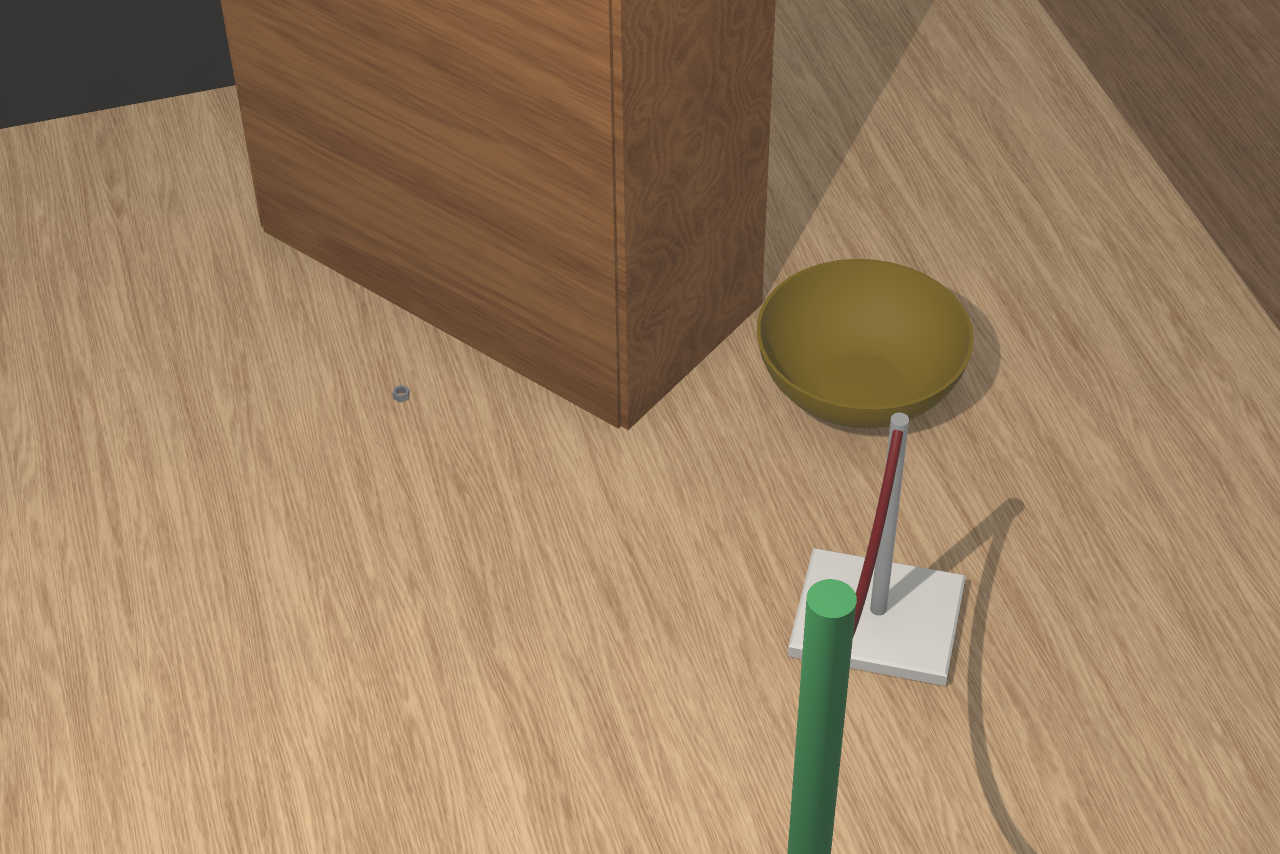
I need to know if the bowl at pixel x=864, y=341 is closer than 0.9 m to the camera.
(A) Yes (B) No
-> (B) No
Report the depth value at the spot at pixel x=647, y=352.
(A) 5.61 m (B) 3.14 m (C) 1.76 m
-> (C) 1.76 m
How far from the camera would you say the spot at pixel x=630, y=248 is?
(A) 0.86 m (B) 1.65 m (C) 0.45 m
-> (B) 1.65 m
